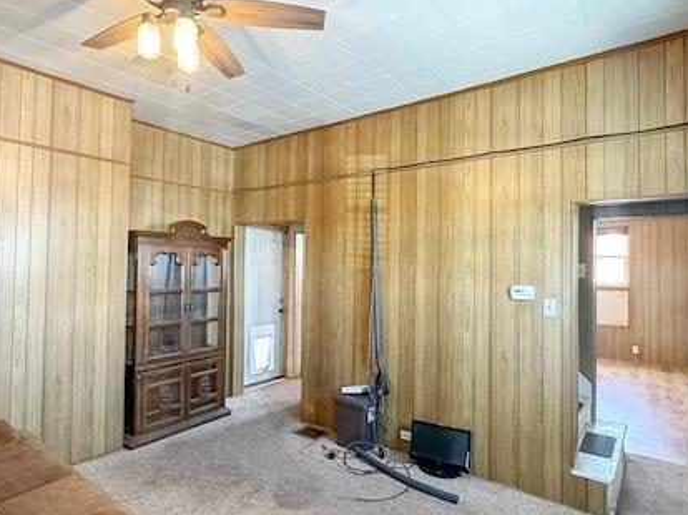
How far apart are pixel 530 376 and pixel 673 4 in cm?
236

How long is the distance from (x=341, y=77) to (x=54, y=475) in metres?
3.08

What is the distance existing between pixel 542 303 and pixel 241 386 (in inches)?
141

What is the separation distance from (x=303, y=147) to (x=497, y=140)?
1.99 m

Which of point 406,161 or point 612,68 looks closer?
point 612,68

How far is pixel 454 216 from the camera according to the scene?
363cm

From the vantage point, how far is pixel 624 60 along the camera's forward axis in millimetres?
2967

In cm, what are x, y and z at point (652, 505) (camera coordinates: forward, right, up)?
(313, 202, -164)

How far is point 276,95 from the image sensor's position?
12.0ft

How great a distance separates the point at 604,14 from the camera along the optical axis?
257cm

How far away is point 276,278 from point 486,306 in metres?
3.22

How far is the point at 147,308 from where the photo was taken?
3.86 m

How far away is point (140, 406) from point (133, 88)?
106 inches

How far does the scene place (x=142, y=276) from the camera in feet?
12.6

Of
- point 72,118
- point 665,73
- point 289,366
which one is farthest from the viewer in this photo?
point 289,366

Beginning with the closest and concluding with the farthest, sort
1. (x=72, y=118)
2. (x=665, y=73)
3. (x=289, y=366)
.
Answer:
(x=665, y=73)
(x=72, y=118)
(x=289, y=366)

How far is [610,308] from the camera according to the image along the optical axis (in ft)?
26.4

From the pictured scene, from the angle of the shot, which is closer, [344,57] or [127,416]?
[344,57]

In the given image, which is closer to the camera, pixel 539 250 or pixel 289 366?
pixel 539 250

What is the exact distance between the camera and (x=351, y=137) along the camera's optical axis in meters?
4.25

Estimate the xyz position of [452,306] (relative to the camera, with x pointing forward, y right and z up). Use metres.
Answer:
(3.62, 0.85, -0.39)

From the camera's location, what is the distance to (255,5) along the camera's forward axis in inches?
71.5

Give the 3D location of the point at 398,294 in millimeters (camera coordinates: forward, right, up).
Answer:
(3897, 451, -320)
